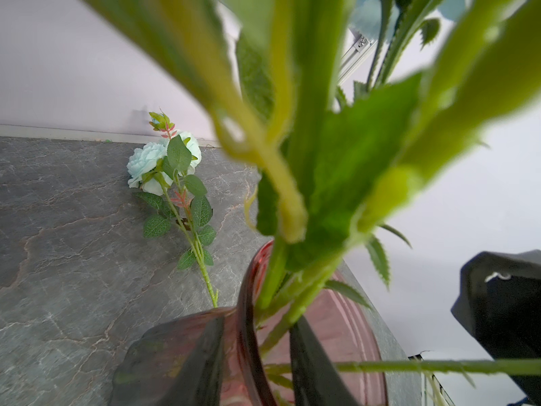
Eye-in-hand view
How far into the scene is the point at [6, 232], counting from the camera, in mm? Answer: 200 mm
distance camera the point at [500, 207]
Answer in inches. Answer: 20.8 in
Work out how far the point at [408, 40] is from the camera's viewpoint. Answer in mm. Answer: 84 mm
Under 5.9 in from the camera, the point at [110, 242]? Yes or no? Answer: no
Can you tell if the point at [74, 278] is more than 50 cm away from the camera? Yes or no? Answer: no
